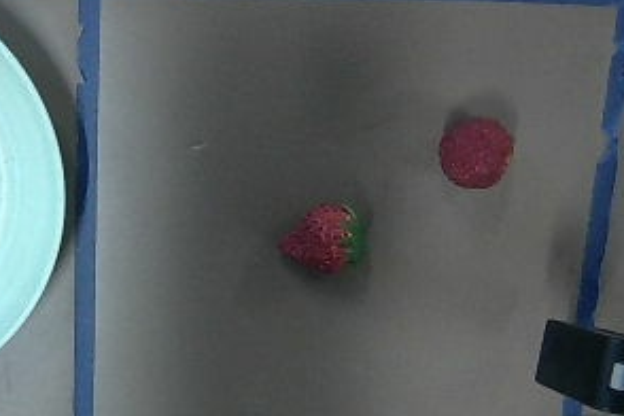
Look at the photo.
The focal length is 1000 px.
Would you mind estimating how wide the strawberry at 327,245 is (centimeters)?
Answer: around 3.2 cm
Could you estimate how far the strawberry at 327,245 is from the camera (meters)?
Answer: around 0.430 m
